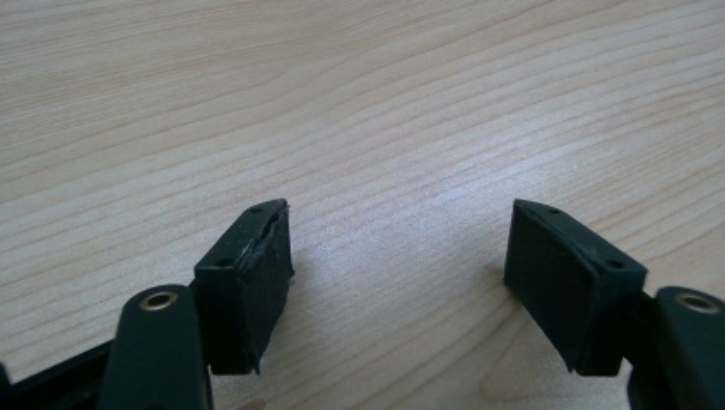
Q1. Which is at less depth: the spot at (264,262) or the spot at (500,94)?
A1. spot at (264,262)

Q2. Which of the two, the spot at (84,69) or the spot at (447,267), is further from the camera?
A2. spot at (84,69)

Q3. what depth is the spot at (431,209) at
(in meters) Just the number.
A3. 0.118

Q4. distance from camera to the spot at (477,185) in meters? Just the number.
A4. 0.122

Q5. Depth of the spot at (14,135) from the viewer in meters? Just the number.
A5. 0.133

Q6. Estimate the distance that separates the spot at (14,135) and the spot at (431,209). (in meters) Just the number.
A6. 0.151

